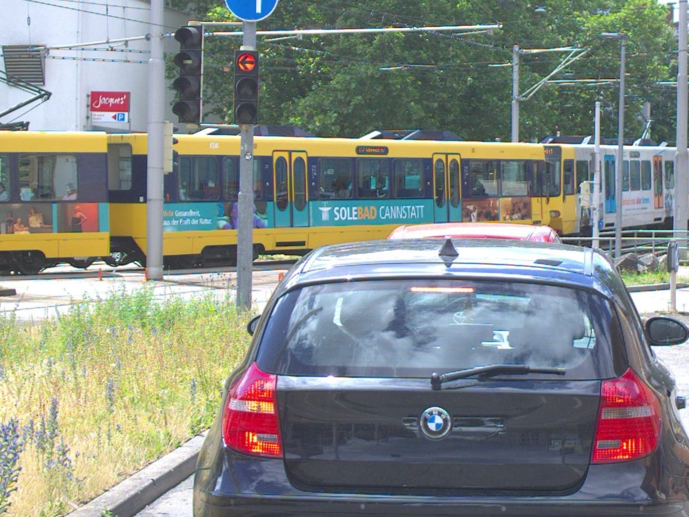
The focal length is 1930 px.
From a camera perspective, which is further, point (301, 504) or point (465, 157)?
point (465, 157)

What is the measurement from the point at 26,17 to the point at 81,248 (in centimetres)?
2736

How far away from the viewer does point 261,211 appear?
5005cm

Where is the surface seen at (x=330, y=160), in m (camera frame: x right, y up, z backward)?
(-0.39, 2.65, -52.32)

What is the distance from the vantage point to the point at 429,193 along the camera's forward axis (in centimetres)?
5626

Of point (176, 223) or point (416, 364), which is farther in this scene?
point (176, 223)

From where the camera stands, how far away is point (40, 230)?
4569 centimetres

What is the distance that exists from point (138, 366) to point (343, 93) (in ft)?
194

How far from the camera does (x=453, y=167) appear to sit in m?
56.9

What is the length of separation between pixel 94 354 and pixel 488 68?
60540 millimetres

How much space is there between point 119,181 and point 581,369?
1569 inches

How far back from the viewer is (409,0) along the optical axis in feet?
241

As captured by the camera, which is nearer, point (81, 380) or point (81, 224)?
point (81, 380)

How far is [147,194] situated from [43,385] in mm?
33677

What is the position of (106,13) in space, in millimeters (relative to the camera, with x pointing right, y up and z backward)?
(-8795, 8977, -71303)

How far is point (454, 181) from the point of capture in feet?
186

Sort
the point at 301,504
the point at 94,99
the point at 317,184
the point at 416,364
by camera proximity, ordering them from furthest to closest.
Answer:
1. the point at 94,99
2. the point at 317,184
3. the point at 416,364
4. the point at 301,504

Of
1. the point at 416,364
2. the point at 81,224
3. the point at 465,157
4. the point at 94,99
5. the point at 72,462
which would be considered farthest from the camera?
the point at 94,99

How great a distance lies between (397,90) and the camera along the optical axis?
243 ft

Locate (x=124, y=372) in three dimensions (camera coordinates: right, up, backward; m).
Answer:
(-1.55, -0.80, -13.65)

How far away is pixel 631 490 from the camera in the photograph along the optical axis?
236 inches

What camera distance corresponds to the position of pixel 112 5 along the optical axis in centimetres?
7160

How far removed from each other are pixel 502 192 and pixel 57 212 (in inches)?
718
